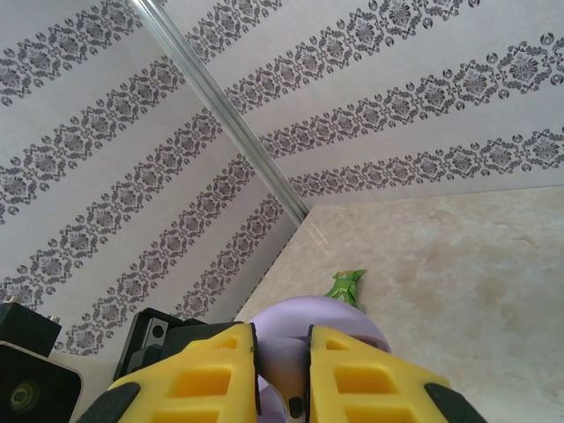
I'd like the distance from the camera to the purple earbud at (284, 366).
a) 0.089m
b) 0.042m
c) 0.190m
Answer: a
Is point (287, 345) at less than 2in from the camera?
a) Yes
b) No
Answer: b
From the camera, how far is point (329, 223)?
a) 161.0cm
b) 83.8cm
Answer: b
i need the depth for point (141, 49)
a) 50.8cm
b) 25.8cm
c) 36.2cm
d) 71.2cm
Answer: d
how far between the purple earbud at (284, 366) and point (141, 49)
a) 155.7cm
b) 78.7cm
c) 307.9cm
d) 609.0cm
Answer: b
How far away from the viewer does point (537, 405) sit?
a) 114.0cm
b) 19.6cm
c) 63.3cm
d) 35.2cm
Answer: d
